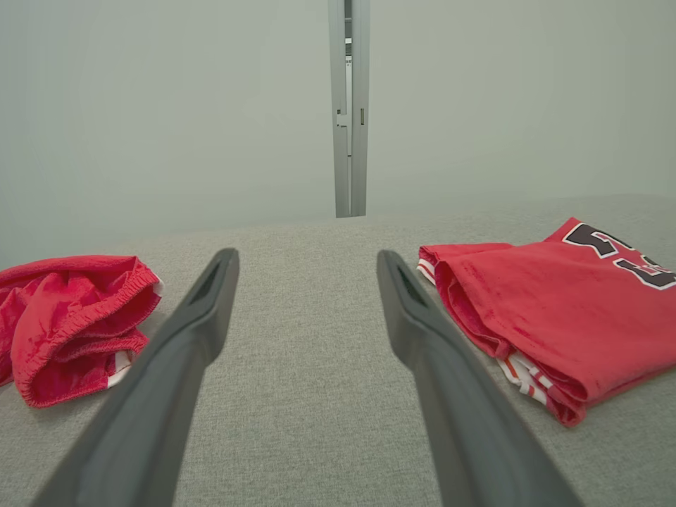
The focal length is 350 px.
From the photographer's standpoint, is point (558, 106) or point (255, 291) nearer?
point (255, 291)

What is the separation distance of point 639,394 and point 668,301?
93 mm

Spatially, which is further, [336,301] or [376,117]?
[376,117]

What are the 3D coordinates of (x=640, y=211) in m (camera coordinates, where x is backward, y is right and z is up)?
(-0.561, 0.454, 0.064)

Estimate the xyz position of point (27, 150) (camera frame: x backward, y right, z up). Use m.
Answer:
(-0.680, -0.710, 0.237)

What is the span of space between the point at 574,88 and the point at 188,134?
2.948 feet

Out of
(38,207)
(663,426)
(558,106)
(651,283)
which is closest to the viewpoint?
(663,426)

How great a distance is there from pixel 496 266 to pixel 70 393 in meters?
0.364

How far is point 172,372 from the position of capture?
2.53 inches

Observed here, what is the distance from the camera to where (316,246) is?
45.5cm

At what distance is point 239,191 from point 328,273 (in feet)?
1.678

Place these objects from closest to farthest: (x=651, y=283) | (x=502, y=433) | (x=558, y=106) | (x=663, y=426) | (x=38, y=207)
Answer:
(x=502, y=433) < (x=663, y=426) < (x=651, y=283) < (x=38, y=207) < (x=558, y=106)

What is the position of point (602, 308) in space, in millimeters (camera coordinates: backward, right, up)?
(-300, 211, -44)

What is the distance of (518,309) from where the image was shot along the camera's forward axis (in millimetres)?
304

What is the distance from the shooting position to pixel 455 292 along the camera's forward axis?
12.91 inches

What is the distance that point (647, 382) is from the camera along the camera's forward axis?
277 millimetres

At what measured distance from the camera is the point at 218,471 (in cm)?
21.5

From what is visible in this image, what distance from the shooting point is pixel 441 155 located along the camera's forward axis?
0.862 meters

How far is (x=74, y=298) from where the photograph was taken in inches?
10.34

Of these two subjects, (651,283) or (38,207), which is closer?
(651,283)

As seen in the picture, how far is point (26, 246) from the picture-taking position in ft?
2.571

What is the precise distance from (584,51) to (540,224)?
1.877 feet

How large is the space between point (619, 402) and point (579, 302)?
7.7 centimetres
